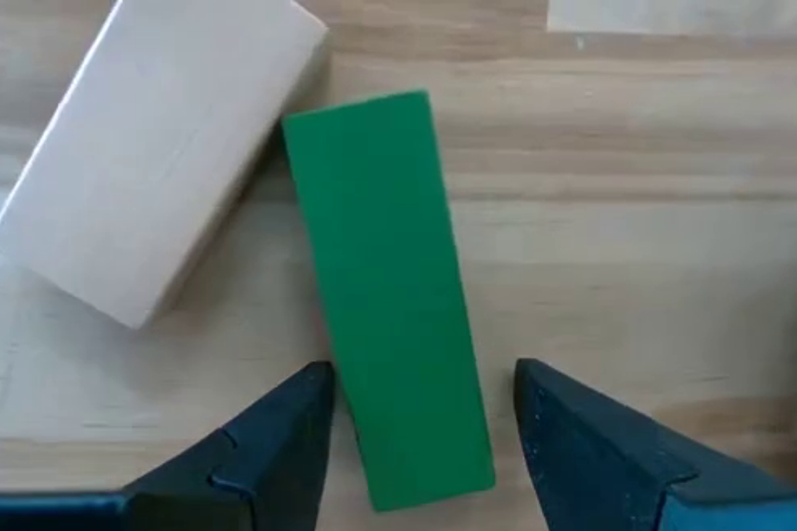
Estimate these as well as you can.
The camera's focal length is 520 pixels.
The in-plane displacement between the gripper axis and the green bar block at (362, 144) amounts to 1.3 cm to the left and 4.8 cm up.
